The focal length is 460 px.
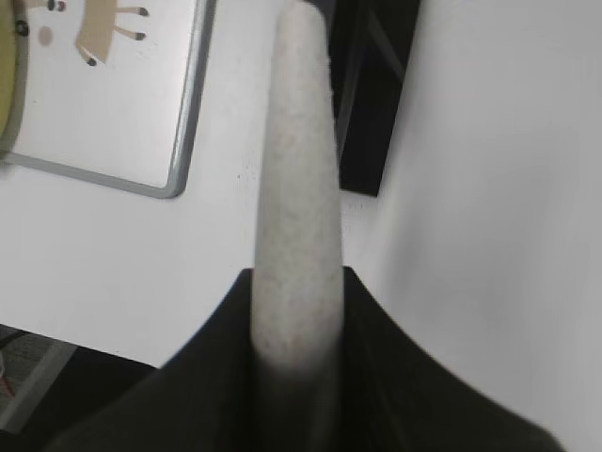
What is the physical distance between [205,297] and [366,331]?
270 millimetres

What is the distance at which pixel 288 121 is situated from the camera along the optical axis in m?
0.10

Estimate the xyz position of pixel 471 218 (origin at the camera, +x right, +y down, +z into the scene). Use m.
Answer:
(0.114, 0.007, 0.313)

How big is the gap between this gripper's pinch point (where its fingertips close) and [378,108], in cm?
21.0

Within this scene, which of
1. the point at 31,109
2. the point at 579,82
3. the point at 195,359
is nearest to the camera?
the point at 195,359

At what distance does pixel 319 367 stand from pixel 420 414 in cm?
2.7

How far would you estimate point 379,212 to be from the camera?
1.046 feet

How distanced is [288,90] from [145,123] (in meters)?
0.25

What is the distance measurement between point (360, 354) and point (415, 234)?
24.8cm

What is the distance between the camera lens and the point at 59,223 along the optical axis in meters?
0.34

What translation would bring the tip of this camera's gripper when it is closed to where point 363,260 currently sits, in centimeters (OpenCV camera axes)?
(4.4, 1.1, 20.4)

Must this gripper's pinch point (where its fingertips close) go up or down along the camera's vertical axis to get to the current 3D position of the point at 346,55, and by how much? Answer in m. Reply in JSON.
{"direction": "up", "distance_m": 0.088}

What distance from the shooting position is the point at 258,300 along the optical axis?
0.296 ft

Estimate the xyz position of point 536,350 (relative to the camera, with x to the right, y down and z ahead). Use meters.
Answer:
(0.162, 0.098, 0.322)

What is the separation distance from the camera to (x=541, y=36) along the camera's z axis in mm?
292

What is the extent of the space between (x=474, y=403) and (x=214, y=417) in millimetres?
36

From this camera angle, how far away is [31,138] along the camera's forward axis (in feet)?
1.08

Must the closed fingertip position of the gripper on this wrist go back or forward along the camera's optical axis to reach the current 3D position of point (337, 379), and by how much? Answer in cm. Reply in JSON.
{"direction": "back", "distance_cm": 3.4}

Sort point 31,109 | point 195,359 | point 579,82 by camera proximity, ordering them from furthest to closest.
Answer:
point 31,109 → point 579,82 → point 195,359

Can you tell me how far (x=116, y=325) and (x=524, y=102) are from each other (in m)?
0.33

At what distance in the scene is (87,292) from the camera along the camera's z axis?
348 mm

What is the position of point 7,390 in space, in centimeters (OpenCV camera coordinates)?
(-88.8, 54.5, 139.2)

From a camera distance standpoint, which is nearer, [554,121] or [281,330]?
[281,330]

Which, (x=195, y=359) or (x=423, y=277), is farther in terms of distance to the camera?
(x=423, y=277)

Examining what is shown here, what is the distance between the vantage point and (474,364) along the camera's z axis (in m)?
0.33

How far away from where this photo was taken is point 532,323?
320 mm
